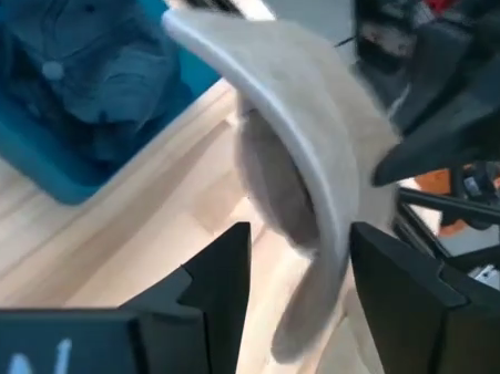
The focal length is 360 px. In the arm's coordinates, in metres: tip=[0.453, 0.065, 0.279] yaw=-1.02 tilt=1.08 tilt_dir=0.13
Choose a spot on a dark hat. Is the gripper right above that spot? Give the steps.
Dark hat: pixel (80, 53)
Spot straight below the gripper: (303, 241)
Offset right in the image ≈ -0.083 m
Offset up in the image ≈ 0.237 m
Image right, in the arm's axes = (cos(yaw), sin(yaw)) = (cos(-1.02), sin(-1.02)) = (0.523, -0.852)
Image up, in the arm's axes = (-sin(yaw), cos(yaw)) = (0.852, 0.523)
Move = offset right · image right + offset up · image up = -0.083 · (0.523, -0.852) + 0.237 · (0.852, 0.523) = (0.159, 0.195) m
New position = tip + move = (0.453, 0.065) + (0.159, 0.195) = (0.612, 0.260) m
Length of the move = √(0.159² + 0.195²) = 0.252 m
Lined up (within 0.02 m)? 0.252 ≥ 0.02, so no
